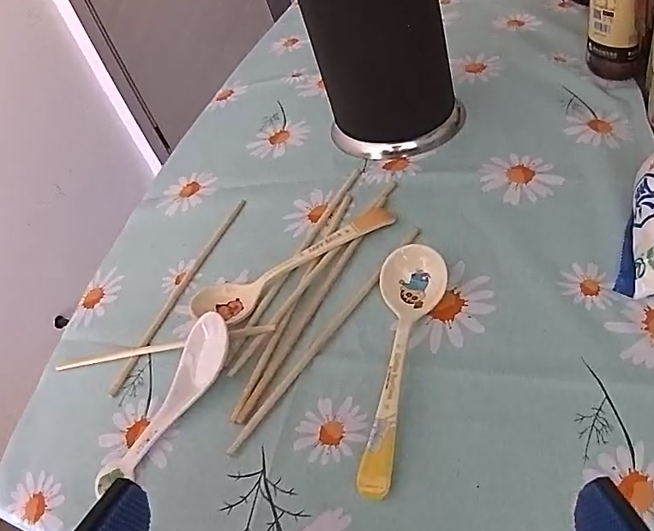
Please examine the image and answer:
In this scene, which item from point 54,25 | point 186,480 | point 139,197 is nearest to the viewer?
point 186,480

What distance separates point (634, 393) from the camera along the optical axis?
0.793ft

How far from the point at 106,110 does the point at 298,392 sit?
179.8 cm

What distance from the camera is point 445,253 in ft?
1.133

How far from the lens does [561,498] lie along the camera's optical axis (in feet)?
0.716

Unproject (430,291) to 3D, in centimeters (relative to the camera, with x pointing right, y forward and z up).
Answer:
(6.4, 32.1, -1.6)

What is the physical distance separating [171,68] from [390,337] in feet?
5.377

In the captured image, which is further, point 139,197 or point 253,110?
point 139,197

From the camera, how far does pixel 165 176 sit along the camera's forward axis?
51.9 cm

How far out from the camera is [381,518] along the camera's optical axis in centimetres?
23.9

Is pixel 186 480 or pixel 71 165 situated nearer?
pixel 186 480

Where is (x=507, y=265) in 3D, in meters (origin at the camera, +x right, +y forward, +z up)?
(0.115, 0.324, 0.002)

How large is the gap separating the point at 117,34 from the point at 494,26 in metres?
1.454

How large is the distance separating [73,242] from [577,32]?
64.90 inches

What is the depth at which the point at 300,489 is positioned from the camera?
0.859 feet

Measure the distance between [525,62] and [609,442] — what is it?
408 mm

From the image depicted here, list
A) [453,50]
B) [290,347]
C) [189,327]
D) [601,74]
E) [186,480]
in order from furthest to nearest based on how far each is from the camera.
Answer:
[453,50]
[601,74]
[189,327]
[290,347]
[186,480]

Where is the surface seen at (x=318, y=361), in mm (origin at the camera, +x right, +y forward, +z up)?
(-5, 315, -58)

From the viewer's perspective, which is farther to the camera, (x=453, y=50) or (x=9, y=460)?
(x=453, y=50)

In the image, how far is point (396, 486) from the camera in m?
0.248

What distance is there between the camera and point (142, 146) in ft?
6.419

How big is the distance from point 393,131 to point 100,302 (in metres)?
0.281

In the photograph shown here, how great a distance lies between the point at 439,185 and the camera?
15.45 inches
